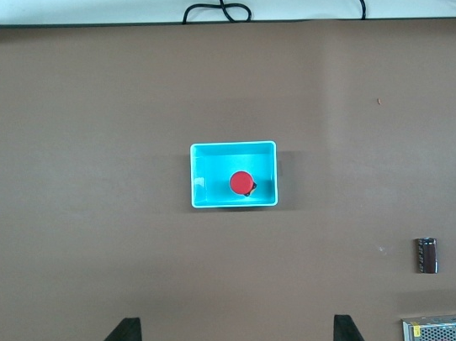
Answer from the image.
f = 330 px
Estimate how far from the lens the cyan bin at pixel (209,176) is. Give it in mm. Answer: approx. 616 mm
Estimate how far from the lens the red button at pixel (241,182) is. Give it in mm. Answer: approx. 536 mm
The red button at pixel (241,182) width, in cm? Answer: approx. 4.0 cm
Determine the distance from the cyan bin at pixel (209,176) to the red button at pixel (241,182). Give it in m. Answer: approx. 0.103 m
